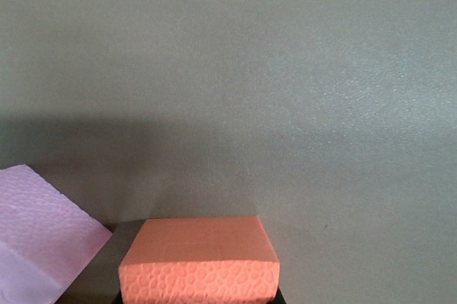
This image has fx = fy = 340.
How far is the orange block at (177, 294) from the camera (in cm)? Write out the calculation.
Physical size ≈ 5.7 cm
Endpoints: (122, 294), (274, 294)
Size in the image = 274 − 122 = 152 px
Distance = focal length × physical size / size in the image = 340 × 5.7 / 152 = 12.8 cm
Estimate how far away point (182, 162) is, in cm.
17.9
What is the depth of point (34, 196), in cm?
16.1
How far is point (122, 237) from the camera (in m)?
0.184
